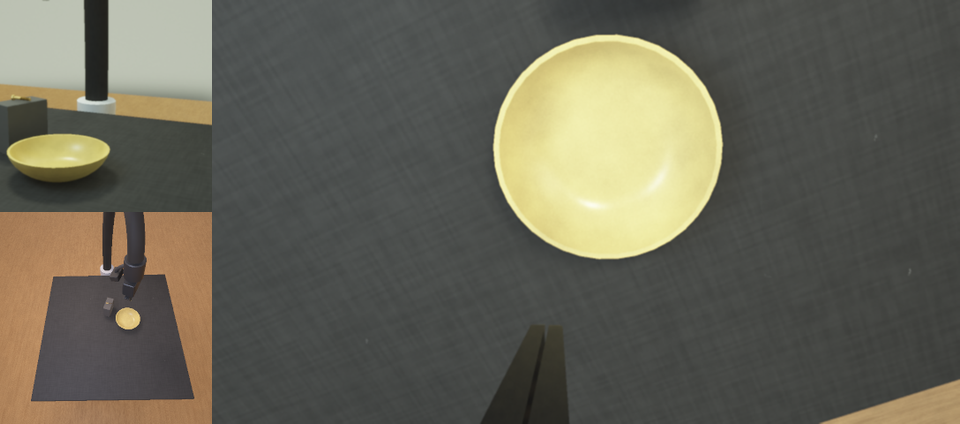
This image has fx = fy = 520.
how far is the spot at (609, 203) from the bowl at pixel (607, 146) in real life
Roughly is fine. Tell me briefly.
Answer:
Around 0.04 metres, point to point.
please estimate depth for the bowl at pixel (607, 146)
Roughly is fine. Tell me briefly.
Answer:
The camera is 0.33 metres from the bowl at pixel (607, 146).
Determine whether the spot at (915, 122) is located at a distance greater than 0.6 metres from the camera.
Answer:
No.
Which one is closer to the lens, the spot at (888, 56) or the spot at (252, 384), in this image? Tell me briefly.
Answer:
The spot at (888, 56), I think.
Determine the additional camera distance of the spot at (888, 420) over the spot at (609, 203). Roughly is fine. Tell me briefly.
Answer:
By about 0.99 metres.
